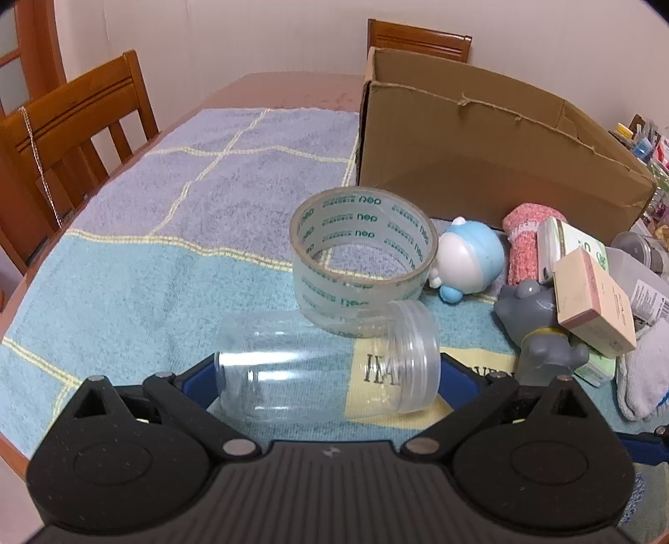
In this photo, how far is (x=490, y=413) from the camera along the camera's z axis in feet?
0.237

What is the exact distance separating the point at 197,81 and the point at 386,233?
1.376 metres

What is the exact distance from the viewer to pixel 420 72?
0.316 meters

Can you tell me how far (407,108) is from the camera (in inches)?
6.96

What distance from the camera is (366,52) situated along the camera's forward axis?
3.082 feet

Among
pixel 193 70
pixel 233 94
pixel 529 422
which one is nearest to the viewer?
pixel 529 422

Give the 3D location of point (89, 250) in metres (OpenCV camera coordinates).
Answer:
(-0.211, -0.027, 0.211)

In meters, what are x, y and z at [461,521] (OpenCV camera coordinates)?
(0.022, 0.040, 0.037)

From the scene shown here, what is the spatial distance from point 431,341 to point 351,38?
1219 mm

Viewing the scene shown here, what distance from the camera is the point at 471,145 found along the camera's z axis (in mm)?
185

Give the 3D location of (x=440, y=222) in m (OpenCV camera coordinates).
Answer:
(0.090, -0.049, 0.244)

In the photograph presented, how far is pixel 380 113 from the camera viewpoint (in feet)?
0.604

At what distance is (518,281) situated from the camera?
0.180 m

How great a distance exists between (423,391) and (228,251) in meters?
0.160

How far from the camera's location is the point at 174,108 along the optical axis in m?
1.190

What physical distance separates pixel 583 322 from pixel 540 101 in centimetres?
35.8

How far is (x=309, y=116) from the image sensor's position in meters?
0.380

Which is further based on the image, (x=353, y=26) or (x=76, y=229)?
(x=353, y=26)

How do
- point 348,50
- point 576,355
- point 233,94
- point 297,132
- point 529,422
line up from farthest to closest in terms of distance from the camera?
1. point 348,50
2. point 233,94
3. point 297,132
4. point 576,355
5. point 529,422

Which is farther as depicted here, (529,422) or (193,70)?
(193,70)

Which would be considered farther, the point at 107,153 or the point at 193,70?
the point at 107,153

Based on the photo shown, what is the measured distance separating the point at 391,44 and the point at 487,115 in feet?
3.335
